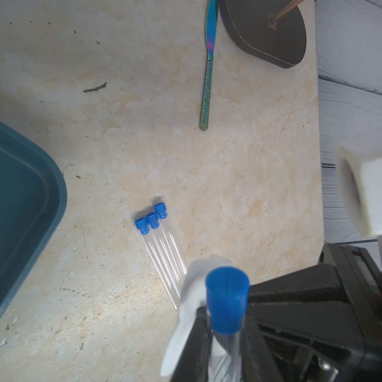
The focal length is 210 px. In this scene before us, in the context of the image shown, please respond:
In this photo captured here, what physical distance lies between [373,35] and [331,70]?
0.322 feet

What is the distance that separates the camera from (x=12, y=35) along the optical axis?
0.249m

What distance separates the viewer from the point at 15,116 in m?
0.249

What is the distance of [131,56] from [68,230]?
0.221 meters

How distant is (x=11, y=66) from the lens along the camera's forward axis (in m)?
0.248

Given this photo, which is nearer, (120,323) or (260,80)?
(120,323)

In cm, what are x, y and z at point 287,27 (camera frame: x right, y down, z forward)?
(19.5, -30.7, 42.4)

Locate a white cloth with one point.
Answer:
(190, 297)

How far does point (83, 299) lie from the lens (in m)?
0.280

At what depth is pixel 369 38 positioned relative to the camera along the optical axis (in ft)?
1.512

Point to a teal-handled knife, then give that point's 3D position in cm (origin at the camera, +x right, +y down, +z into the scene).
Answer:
(209, 72), at (3.3, -18.1, 36.0)

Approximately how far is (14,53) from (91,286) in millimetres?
250

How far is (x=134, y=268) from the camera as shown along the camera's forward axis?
30.9 centimetres

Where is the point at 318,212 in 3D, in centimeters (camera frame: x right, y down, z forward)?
(35.2, 5.5, 54.4)

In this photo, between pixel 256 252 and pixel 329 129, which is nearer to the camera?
pixel 256 252

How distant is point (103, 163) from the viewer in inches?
11.39

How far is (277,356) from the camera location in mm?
98

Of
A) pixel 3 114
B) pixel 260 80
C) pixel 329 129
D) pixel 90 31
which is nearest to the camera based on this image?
pixel 3 114

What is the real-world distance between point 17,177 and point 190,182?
0.207m
